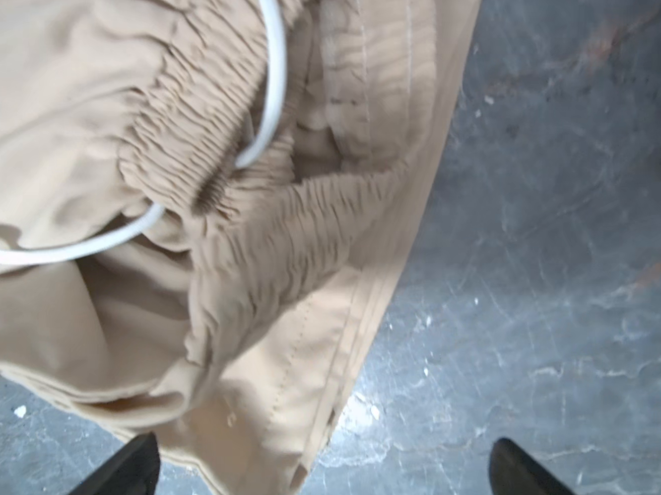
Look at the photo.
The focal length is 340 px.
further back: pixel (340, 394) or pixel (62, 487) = Pixel (62, 487).
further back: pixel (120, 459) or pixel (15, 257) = Pixel (15, 257).
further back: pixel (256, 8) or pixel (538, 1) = Pixel (538, 1).
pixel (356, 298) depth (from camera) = 15.9 cm.
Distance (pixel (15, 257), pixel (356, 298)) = 14.6 cm.
